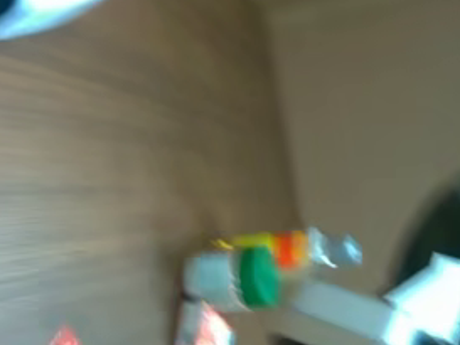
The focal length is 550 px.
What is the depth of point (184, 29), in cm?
67.6
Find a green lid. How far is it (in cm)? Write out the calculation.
Pixel: (260, 278)
Edge pixels: (258, 246), (258, 307)
Size in the image = 307 − 246 = 61 px
Physical size ≈ 6.1 cm
Depth = focal length × physical size / size in the image = 550 × 6.1 / 61 = 55.0 cm
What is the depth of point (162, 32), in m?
0.620
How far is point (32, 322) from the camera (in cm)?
36.7
